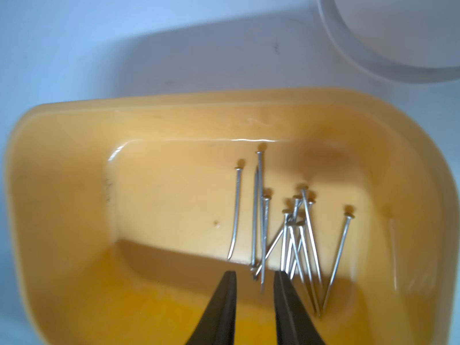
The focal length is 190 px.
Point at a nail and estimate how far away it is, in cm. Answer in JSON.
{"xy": [238, 169], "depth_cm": 14.6}
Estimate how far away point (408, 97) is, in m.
0.118
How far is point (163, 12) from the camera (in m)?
0.153
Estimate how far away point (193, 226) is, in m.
0.166
